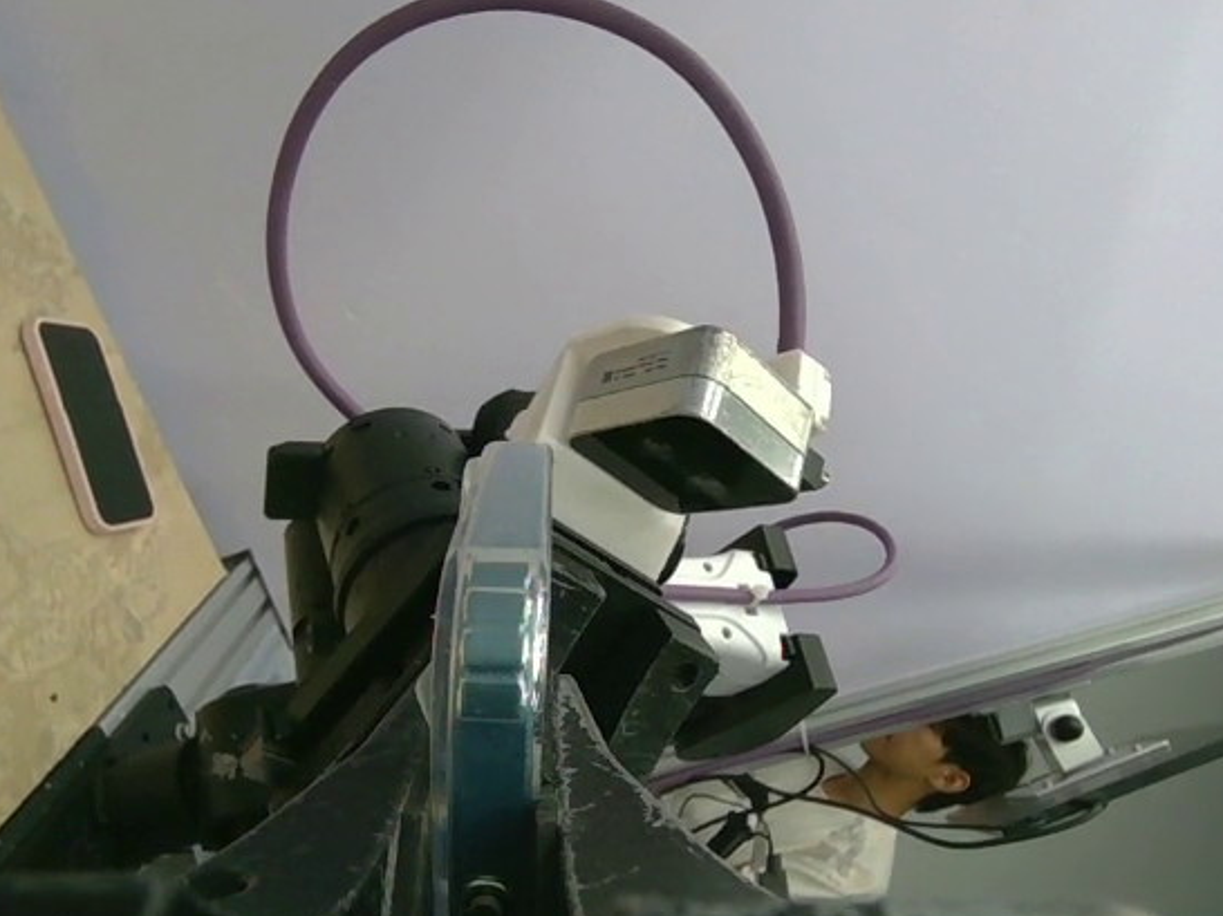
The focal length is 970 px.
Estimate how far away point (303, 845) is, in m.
0.08
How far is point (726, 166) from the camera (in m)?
0.71
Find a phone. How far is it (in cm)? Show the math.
Pixel: (63, 348)
Opposite edges: (55, 322), (124, 530)
Size in the image = √((124 − 55)² + (530 − 322)²) = 219 px
Real size ≈ 15.1 cm
Depth = focal length × real size / size in the image = 970 × 15.1 / 219 = 66.9 cm
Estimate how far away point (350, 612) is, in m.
0.27
